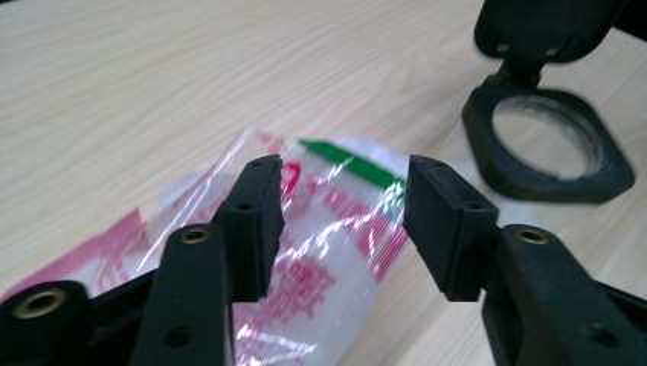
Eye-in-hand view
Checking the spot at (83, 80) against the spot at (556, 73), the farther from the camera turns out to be the spot at (556, 73).
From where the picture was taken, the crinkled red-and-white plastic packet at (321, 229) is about 164 mm away.
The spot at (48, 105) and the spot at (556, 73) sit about 479 mm from each other.
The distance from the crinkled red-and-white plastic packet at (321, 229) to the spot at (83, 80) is 271 mm.
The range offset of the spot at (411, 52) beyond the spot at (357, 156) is 165 mm.
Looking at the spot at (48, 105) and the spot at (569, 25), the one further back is the spot at (48, 105).
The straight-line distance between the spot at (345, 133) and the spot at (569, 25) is 158 mm.
